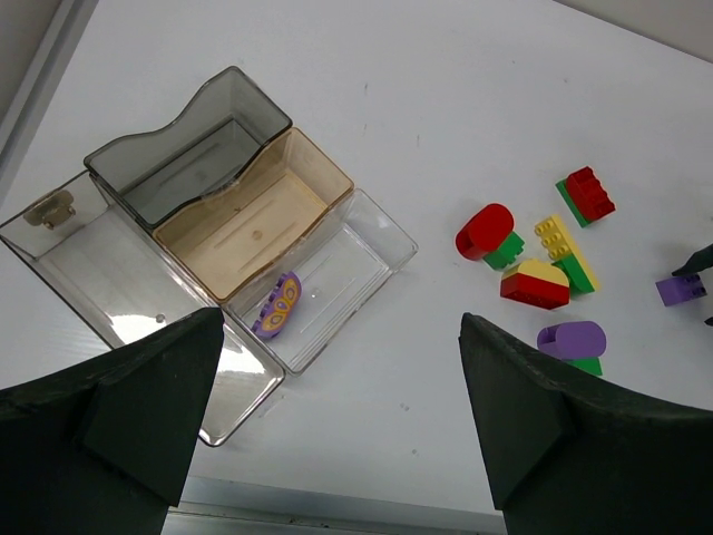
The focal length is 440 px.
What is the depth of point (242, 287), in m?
0.34
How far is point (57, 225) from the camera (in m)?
0.36
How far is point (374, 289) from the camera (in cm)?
44.2
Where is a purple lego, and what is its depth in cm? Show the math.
Location: (575, 340)
Edges: (537, 340), (605, 340)
Size in pixels = 605 - 537 = 68 px
Real size ≈ 6.8 cm
Distance = focal length × real size / size in pixels = 440 × 6.8 / 68 = 44.0 cm
